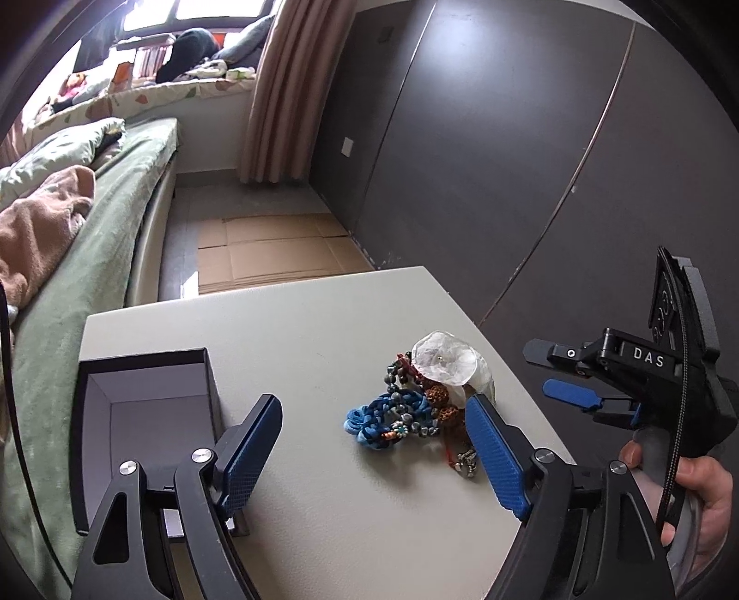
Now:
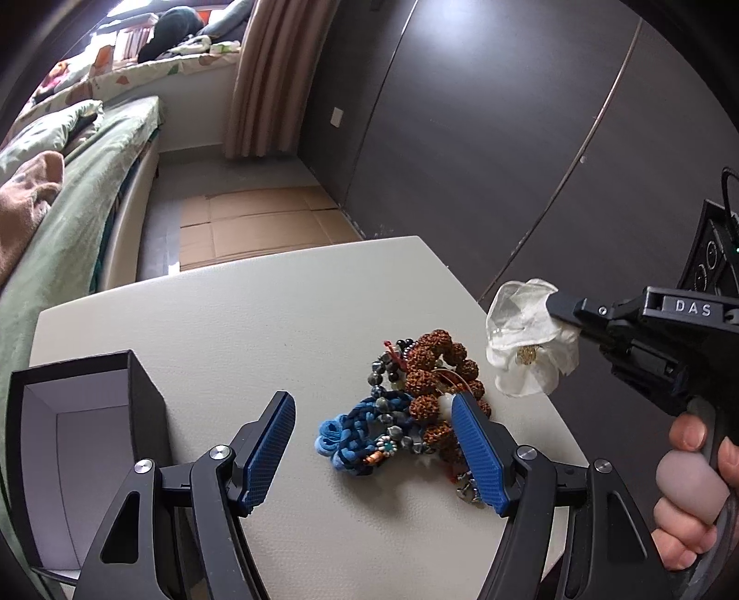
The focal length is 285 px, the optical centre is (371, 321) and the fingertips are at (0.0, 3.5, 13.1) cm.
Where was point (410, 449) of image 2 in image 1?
[418, 432]
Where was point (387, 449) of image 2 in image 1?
[400, 431]
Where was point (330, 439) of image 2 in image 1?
[355, 422]
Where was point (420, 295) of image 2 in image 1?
[425, 318]
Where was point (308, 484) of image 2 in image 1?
[336, 458]
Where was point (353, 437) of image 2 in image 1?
[373, 421]
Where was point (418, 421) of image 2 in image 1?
[432, 404]
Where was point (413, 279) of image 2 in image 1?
[418, 305]
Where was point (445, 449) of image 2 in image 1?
[449, 428]
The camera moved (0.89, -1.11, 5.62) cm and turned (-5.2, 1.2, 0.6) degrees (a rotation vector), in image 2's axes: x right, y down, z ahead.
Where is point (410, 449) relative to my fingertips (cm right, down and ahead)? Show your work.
In image 1: (418, 432)
Lens distortion: small
Without the rotation = (418, 432) rotated by (5.2, -1.2, -0.6) degrees = (412, 402)
Shift in y = 402 - 449 = -47 px
Pixels from centre = 402 - 321 = 81 px
Depth = (focal length * move down - pixels from centre * move ahead) / shift = (285 * (-1.11) - 81 * 5.62) / (-47) = (-316.35 - 455.22) / (-47) = -771.57 / (-47) = 16.4 cm
Right of the camera ≈ 2.4 cm
Down from the camera ≈ 8.0 cm
From the fingertips = (right, down, depth) - fingertips = (2.4, 8.0, 16.4) - (0.0, 3.5, 13.1) = (2.4, 4.5, 3.3) cm
Between the fingers? no
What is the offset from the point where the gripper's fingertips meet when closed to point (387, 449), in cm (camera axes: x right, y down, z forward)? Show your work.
In image 1: (400, 431)
Lens distortion: small
Without the rotation = (400, 431) rotated by (5.2, -1.2, -0.6) degrees = (394, 402)
Shift in y = 402 - 449 = -47 px
Pixels from centre = 402 - 321 = 81 px
Depth = (focal length * move down - pixels from centre * move ahead) / shift = (285 * (-1.11) - 81 * 5.62) / (-47) = (-316.35 - 455.22) / (-47) = -771.57 / (-47) = 16.4 cm
Right of the camera ≈ 1.0 cm
Down from the camera ≈ 7.9 cm
From the fingertips = (right, down, depth) - fingertips = (1.0, 7.9, 16.4) - (0.0, 3.5, 13.1) = (1.0, 4.4, 3.3) cm
Between the fingers? no
